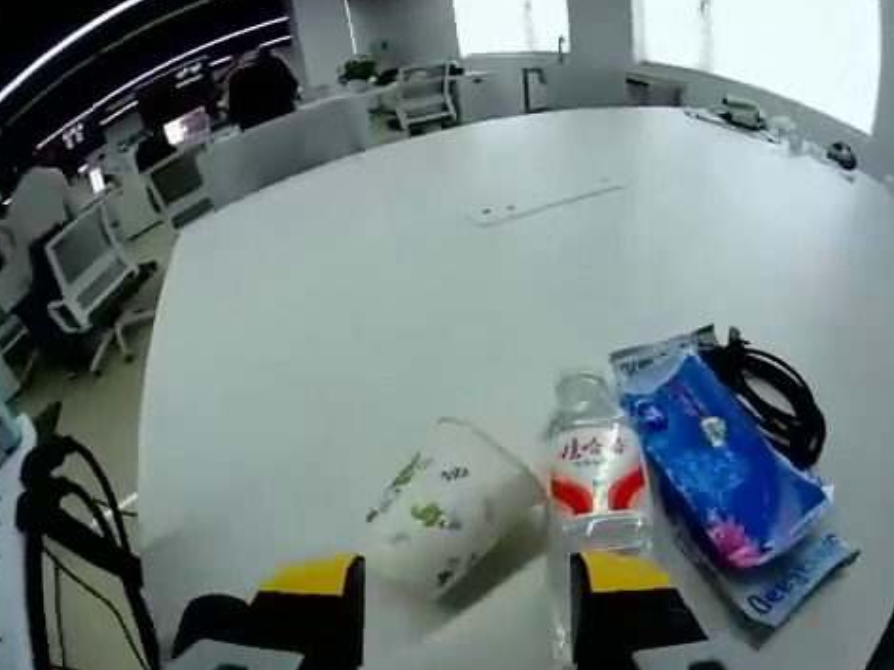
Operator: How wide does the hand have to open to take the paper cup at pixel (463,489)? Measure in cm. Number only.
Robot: 5.5
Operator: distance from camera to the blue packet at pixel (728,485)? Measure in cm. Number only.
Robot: 18.1
